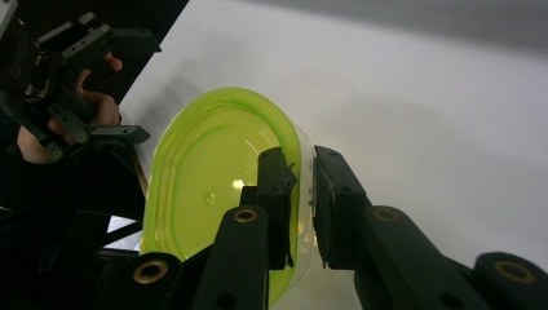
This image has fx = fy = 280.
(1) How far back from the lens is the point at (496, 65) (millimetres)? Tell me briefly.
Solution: The depth of the point at (496, 65) is 130 millimetres.
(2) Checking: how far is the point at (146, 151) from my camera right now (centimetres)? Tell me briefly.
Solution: The point at (146, 151) sits 33.1 centimetres from the camera.
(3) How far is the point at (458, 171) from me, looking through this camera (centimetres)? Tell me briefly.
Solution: The estimated depth of the point at (458, 171) from the camera is 12.6 centimetres.
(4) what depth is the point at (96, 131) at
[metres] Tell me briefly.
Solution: Looking through the camera, the point at (96, 131) is about 0.238 metres away.
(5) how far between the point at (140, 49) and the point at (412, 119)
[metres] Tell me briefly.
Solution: The distance of the point at (140, 49) from the point at (412, 119) is about 0.254 metres.
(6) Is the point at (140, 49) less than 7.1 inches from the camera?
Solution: No
